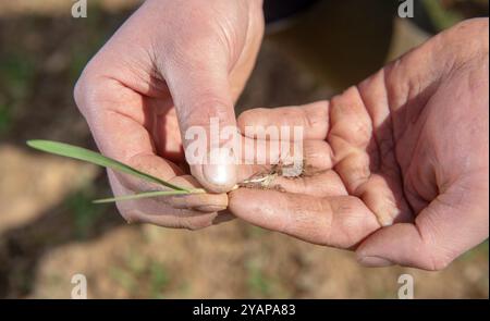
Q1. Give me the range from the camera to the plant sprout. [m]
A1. ~0.381 m

